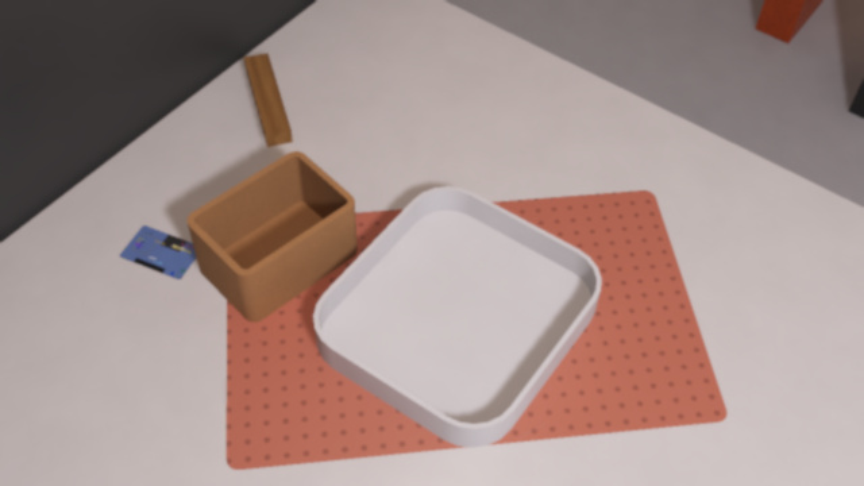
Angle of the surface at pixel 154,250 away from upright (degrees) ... 90
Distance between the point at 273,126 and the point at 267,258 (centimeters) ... 28.1
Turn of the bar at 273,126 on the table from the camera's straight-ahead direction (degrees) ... 18
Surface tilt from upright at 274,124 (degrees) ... 90
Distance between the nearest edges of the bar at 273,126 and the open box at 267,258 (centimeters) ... 10.3
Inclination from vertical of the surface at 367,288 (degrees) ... 89
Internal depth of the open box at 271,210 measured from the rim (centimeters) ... 8.3
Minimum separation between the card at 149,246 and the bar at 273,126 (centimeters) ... 17.9
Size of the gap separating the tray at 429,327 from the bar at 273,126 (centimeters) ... 20.9
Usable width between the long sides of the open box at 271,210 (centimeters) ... 9.9
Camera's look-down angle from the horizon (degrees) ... 52
